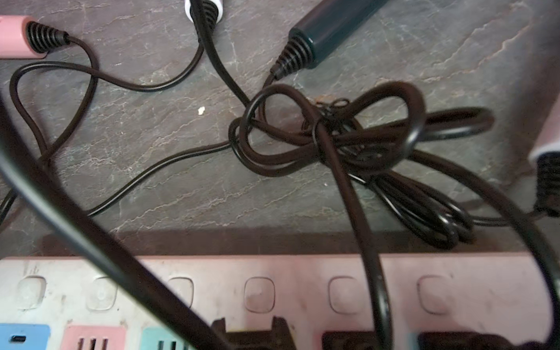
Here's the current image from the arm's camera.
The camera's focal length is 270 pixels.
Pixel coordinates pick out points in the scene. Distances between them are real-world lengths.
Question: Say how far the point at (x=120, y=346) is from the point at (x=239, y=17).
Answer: About 25.5 cm, straight-line.

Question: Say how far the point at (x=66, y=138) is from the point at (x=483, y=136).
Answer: About 30.9 cm, straight-line.

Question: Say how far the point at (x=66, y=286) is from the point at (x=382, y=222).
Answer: About 18.7 cm, straight-line.

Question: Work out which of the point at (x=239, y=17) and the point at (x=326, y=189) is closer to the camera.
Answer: Looks like the point at (x=326, y=189).

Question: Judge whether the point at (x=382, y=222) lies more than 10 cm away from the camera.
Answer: yes

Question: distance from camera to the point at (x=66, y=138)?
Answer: Around 19.7 cm.

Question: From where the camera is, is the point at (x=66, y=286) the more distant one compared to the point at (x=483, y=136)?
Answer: no

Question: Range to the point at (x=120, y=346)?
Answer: I'd say 11.9 cm.

